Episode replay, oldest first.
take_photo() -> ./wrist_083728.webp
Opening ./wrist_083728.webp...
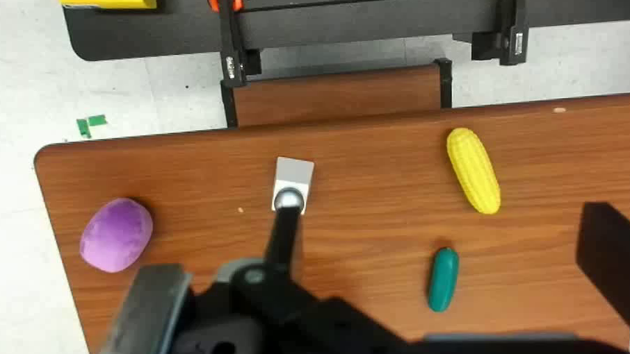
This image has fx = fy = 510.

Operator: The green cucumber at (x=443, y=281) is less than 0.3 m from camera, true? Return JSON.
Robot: {"estimate": false}
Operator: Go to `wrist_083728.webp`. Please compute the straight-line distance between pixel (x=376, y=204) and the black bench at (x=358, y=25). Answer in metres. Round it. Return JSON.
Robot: {"estimate_m": 0.17}
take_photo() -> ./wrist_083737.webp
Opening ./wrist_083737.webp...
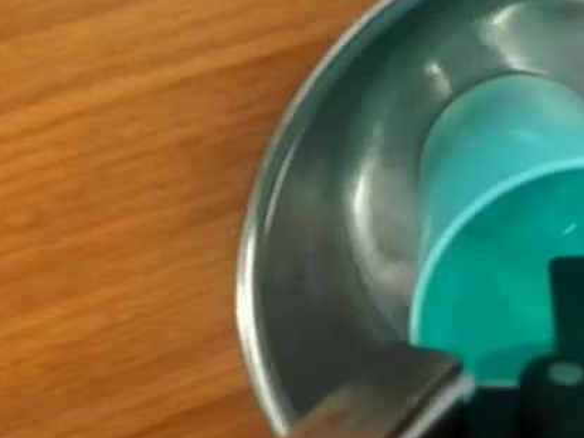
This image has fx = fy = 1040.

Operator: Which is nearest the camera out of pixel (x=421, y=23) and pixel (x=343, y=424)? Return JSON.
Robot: {"estimate": "pixel (x=343, y=424)"}
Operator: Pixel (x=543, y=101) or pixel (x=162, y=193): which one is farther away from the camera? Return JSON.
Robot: {"estimate": "pixel (x=162, y=193)"}
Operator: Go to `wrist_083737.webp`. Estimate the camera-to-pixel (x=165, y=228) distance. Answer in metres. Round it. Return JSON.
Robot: {"estimate_m": 0.22}
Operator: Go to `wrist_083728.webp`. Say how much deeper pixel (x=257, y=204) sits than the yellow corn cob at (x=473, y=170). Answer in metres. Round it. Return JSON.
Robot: {"estimate_m": 0.07}
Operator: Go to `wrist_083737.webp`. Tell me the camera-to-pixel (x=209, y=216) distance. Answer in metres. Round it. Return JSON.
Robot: {"estimate_m": 0.22}
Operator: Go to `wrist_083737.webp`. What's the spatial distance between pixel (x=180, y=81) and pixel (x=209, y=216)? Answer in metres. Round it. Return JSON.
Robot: {"estimate_m": 0.03}
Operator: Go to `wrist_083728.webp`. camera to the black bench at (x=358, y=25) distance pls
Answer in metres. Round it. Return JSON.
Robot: {"estimate_m": 0.48}
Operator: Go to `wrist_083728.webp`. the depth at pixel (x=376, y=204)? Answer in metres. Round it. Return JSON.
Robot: {"estimate_m": 0.51}
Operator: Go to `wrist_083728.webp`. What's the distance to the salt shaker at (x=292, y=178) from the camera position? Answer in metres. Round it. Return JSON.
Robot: {"estimate_m": 0.45}
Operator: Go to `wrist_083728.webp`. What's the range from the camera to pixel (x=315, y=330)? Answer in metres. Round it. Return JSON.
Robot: {"estimate_m": 0.09}
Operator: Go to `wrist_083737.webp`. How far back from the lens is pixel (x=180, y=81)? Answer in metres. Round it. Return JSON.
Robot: {"estimate_m": 0.21}
